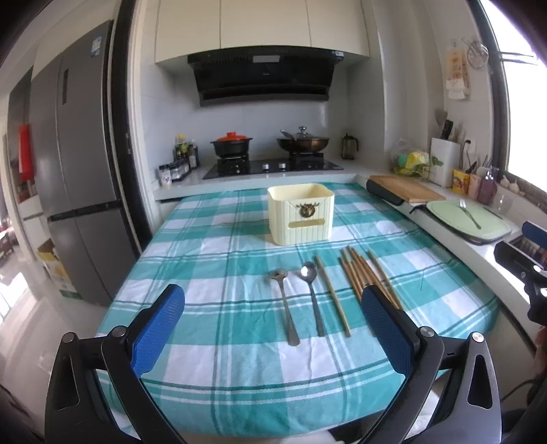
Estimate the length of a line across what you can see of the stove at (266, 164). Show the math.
Actual span ≈ 71.3 cm
Endpoints: (211, 168), (327, 160)
Span in the image = √((327 − 211)² + (168 − 160)²) = 116 px
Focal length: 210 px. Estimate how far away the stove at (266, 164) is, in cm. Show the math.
Distance from the camera = focal length × actual span ÷ span in the image = 210 × 71.3 ÷ 116 = 129.1 cm
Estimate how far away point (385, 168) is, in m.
1.083
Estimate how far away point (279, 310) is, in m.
0.357
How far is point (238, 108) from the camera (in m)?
1.314
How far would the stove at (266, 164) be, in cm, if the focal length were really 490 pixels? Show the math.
Distance from the camera = focal length × actual span ÷ span in the image = 490 × 71.3 ÷ 116 = 301.2 cm
